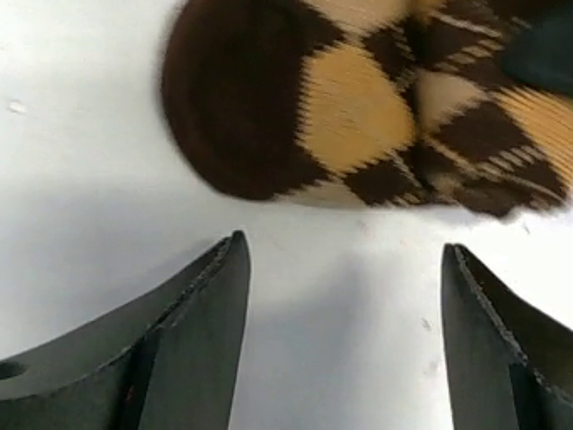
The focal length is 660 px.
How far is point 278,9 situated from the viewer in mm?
167

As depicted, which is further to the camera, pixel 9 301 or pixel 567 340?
pixel 9 301

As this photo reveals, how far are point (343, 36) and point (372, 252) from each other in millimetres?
68

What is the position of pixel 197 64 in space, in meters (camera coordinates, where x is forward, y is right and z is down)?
(0.165, -0.022, -0.037)

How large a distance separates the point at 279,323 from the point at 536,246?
0.110 m

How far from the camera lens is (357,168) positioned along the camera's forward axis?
0.583 ft

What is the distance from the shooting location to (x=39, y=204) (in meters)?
0.158

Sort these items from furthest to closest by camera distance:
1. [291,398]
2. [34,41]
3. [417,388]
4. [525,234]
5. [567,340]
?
[525,234] → [417,388] → [291,398] → [34,41] → [567,340]

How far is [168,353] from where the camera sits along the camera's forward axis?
0.315 ft

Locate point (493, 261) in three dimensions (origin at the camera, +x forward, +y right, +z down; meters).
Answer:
(0.229, 0.074, 0.017)

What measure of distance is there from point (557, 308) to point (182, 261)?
0.500 feet

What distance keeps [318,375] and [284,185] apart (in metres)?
0.060

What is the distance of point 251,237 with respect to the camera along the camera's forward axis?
0.183 metres

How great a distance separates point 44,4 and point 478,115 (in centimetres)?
11.0

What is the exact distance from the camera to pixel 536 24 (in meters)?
0.164

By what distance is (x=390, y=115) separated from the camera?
17.9 cm

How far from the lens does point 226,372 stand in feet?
0.429

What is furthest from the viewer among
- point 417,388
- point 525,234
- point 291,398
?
point 525,234

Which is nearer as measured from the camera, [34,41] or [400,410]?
[34,41]

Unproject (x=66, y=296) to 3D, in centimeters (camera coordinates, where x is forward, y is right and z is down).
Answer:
(16.2, -5.1, 1.9)

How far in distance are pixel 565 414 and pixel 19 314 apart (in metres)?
0.132

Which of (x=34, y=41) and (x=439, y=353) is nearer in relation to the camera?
(x=34, y=41)

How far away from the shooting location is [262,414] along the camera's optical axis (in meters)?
0.189
